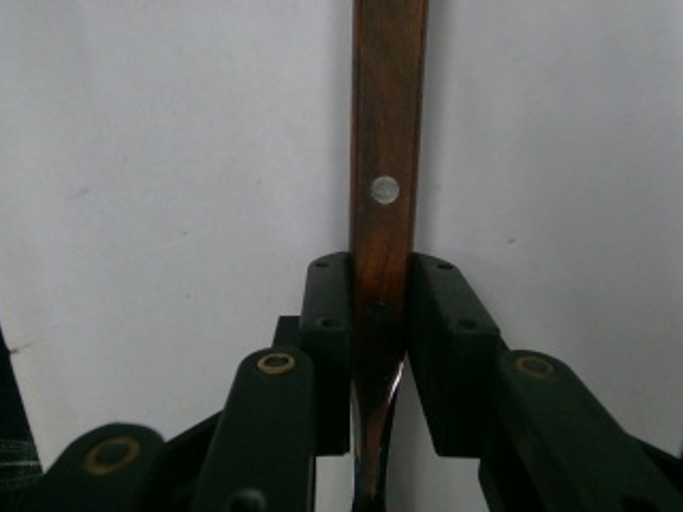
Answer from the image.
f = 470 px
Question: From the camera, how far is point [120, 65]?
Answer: Point [120, 65] sits about 11.7 centimeters away.

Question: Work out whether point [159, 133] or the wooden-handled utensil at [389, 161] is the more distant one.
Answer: My answer is point [159, 133].

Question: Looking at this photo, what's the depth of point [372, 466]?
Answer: 9.6 centimeters.

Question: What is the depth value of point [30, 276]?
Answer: About 12.0 centimeters from the camera.

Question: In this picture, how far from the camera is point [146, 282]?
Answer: Roughly 11.9 centimeters.

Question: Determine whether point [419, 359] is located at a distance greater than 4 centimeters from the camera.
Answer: yep

